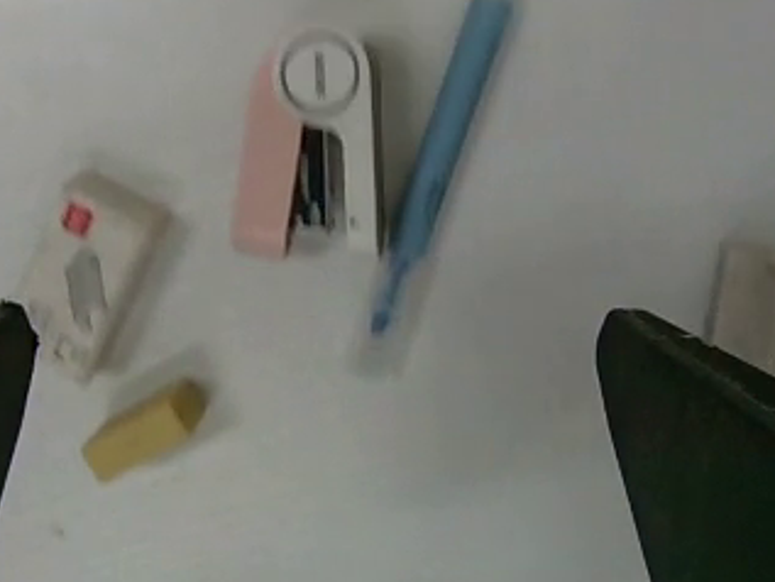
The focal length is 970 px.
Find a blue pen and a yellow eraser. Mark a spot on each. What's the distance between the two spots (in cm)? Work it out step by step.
Blue pen: at (431, 155), depth ~ 26.9 cm
Yellow eraser: at (145, 431), depth ~ 27.8 cm
Offset across the image ~ 11.4 cm
Depth offset = 27.8 - 26.9 = 0.9 cm
Distance = sqrt(offset across the image**2 + depth offset**2) = sqrt(11.4**2 + 0.9**2) = 11.4 cm
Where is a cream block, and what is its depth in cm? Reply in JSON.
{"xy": [756, 299], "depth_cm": 25.9}
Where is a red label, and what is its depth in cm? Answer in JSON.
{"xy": [77, 218], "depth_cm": 27.5}
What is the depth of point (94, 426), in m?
0.30
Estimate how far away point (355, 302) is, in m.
0.28
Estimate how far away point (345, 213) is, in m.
0.28
